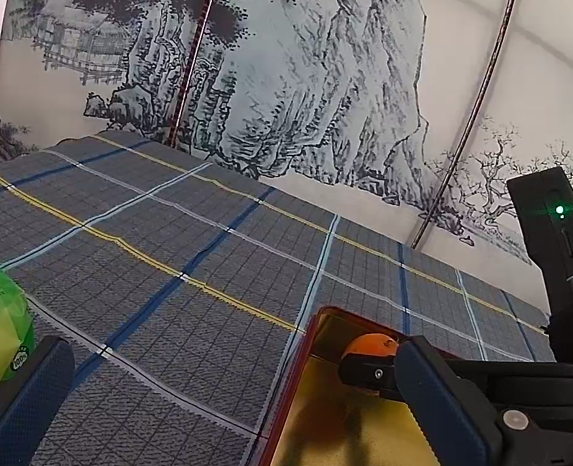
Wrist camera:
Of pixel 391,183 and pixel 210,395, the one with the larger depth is pixel 391,183.
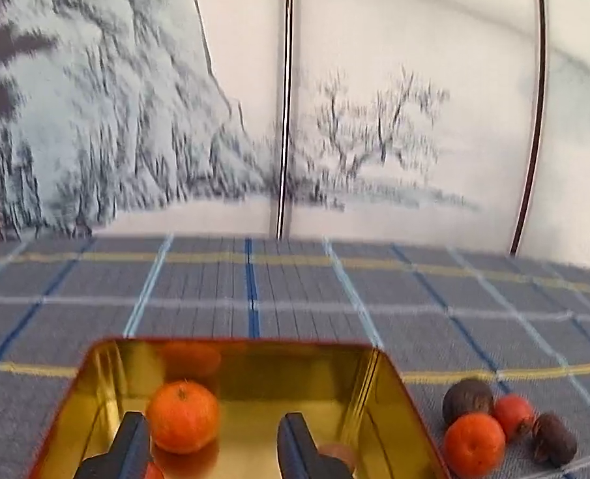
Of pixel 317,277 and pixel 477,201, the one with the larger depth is pixel 477,201.
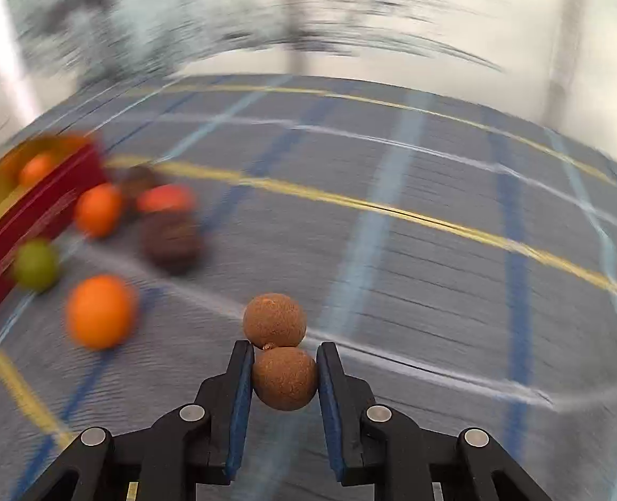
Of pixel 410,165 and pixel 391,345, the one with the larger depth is pixel 410,165.
